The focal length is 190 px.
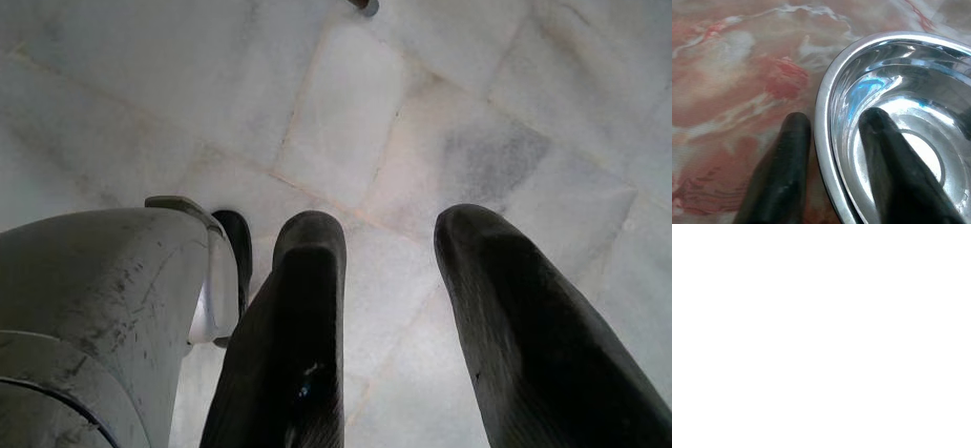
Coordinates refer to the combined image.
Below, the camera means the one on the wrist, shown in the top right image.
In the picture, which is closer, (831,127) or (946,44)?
(831,127)

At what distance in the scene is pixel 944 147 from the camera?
0.480ft

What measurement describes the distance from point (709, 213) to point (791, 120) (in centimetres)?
6.2

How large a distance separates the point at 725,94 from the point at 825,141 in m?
0.10

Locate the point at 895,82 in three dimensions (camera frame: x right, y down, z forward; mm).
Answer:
(57, -23, 149)

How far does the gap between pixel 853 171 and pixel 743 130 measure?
0.250ft

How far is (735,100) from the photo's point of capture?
13.2 cm

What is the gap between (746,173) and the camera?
0.11 metres

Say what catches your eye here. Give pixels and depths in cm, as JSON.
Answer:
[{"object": "bowl", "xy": [915, 102], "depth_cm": 15.6}]

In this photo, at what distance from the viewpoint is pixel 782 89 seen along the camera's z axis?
0.14 m

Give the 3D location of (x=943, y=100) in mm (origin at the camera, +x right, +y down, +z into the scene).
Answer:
(96, -9, 150)

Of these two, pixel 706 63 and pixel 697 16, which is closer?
pixel 706 63

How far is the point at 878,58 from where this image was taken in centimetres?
12.9

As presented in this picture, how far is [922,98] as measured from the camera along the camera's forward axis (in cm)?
15.5

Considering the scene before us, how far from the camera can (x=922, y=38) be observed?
0.403ft

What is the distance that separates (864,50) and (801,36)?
8.9 cm

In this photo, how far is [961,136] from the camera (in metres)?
0.15

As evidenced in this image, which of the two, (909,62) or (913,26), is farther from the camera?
(913,26)
